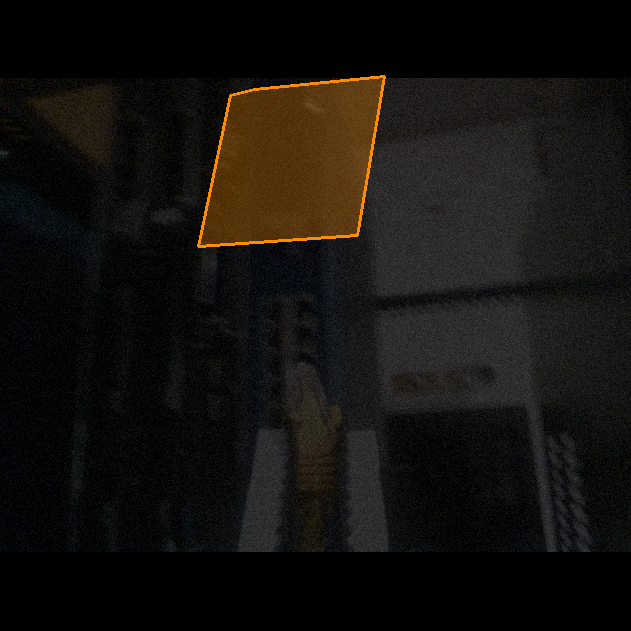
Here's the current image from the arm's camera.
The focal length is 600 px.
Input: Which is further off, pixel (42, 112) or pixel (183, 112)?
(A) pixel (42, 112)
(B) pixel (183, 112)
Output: A
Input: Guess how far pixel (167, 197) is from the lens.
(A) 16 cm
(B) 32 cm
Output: B
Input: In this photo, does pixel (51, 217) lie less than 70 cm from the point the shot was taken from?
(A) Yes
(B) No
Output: A
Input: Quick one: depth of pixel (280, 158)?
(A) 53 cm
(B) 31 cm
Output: B
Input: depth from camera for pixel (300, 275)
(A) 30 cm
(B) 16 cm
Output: A
